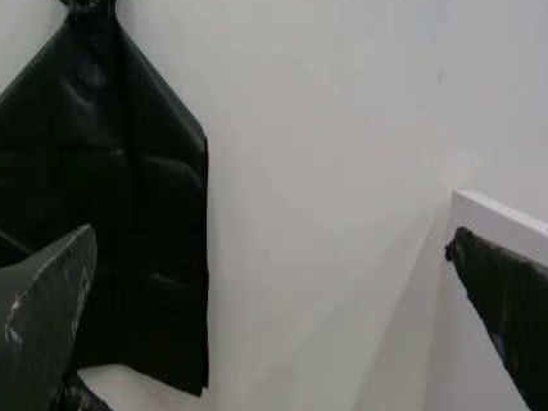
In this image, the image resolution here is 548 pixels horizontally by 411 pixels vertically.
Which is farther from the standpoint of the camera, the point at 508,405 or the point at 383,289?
the point at 383,289

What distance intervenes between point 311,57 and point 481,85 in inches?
9.43

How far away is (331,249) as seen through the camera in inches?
23.95

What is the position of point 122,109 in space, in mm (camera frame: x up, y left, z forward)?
(91, 193, 515)

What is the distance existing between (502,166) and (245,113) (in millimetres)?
371

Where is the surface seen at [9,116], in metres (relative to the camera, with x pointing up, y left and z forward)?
(0.082, 0.321, 0.473)

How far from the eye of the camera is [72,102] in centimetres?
50.0

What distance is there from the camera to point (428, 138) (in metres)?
0.605

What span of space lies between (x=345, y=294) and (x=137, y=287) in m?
0.299

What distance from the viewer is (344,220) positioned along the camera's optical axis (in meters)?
0.604

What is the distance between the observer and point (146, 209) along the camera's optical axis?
52.3 centimetres

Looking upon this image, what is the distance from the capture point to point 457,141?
0.613m

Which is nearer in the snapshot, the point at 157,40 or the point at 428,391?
the point at 157,40

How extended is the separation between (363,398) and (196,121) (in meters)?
0.411

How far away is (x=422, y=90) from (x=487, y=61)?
0.091 meters

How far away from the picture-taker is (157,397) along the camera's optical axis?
23.75 inches

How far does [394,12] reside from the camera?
1.872 feet

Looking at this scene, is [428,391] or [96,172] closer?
[96,172]

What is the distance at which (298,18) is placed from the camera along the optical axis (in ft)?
1.807

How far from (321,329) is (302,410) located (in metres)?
0.105

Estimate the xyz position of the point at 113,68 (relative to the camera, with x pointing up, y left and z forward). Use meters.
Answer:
(0.127, 0.200, 0.503)
